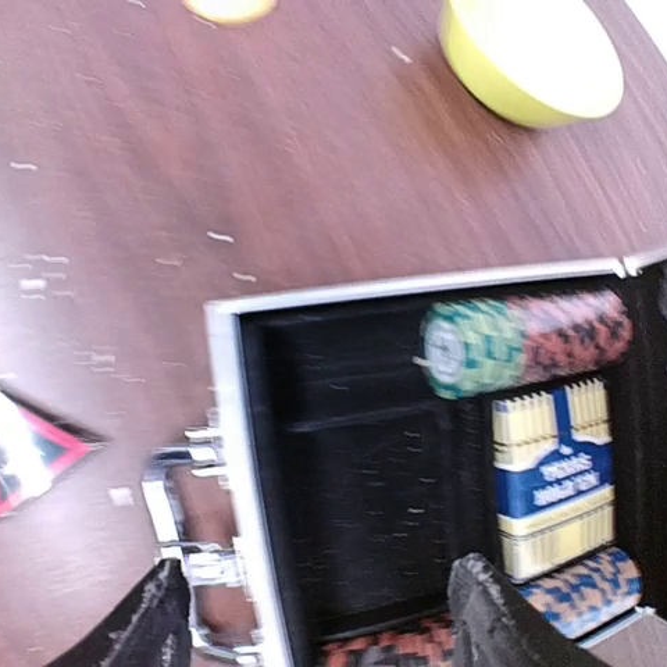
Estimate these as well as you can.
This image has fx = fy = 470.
To center on the blue card deck at column 553, row 478, the arm must translate right.
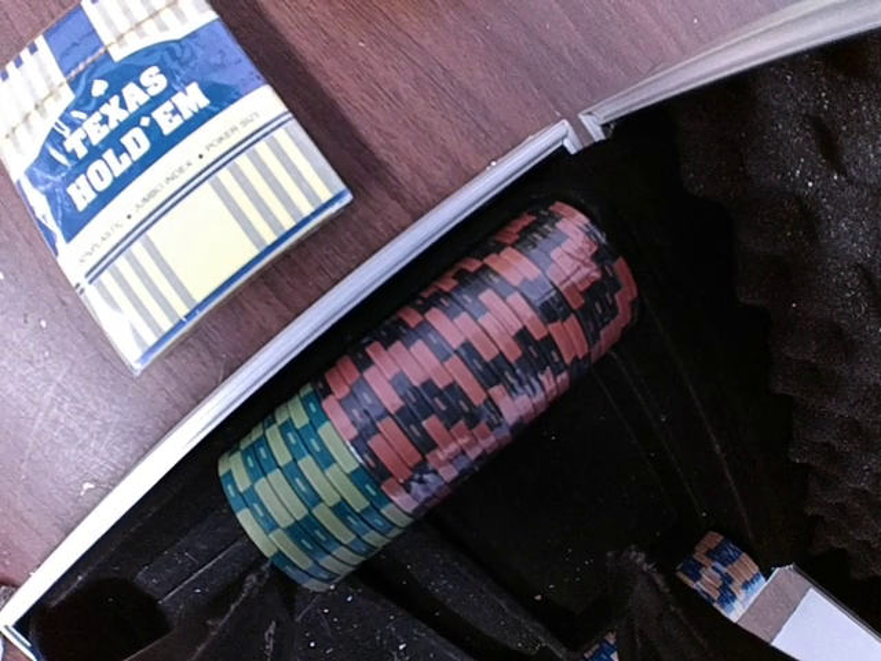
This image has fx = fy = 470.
To center on the blue deck at column 165, row 165, the arm must translate left.
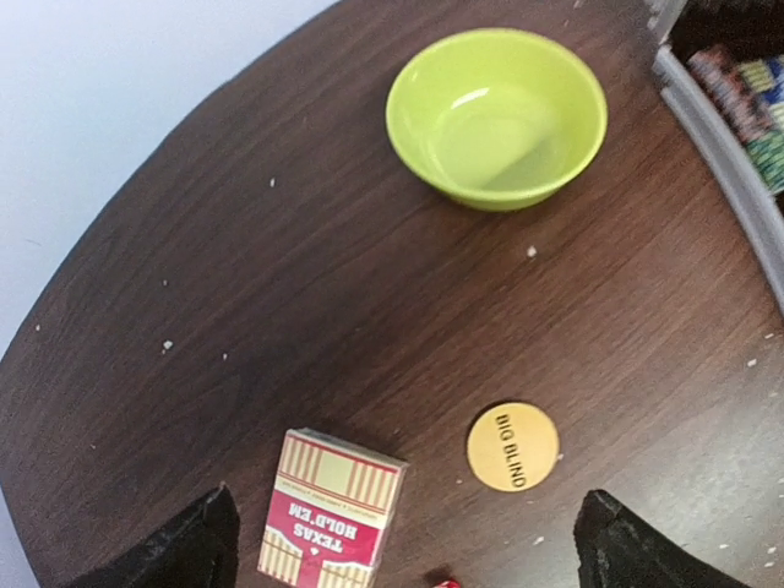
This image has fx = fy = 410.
To center on the lime-green bowl at column 496, row 115, the arm must translate right.
